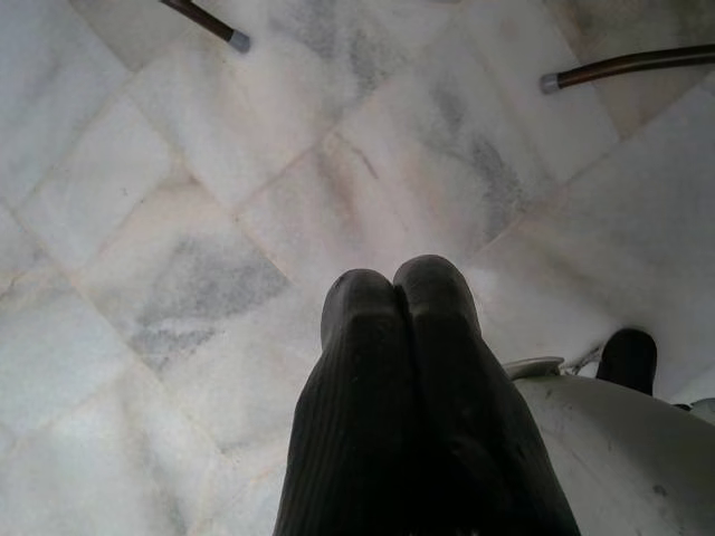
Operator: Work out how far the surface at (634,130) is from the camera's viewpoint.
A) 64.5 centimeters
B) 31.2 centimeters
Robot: A
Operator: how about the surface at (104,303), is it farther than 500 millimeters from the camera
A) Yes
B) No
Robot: A
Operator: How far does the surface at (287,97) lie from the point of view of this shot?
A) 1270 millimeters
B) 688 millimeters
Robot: B
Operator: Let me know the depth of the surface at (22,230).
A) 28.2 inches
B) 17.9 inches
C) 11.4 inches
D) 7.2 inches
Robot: A
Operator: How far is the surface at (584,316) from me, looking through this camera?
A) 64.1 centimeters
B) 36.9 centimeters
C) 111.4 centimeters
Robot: A
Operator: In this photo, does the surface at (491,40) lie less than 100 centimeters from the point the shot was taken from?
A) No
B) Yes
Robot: B
